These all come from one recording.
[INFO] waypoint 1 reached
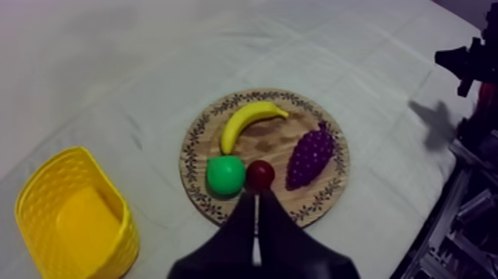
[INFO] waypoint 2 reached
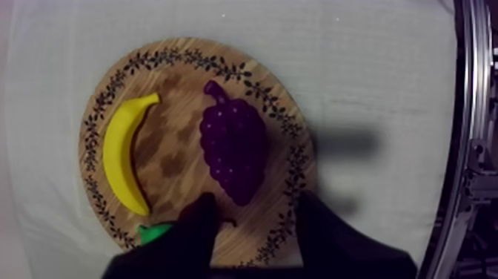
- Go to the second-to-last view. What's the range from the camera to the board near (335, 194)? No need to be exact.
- 491 mm
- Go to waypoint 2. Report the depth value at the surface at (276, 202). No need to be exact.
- 327 mm
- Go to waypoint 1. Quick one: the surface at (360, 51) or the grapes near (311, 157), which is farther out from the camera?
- The surface at (360, 51)
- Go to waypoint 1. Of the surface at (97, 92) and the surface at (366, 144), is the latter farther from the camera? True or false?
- False
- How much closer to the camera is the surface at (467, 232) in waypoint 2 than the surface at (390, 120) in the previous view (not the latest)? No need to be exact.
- 283 mm
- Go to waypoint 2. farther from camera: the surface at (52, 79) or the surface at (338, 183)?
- The surface at (52, 79)
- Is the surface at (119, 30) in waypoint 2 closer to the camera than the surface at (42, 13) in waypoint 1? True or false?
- True
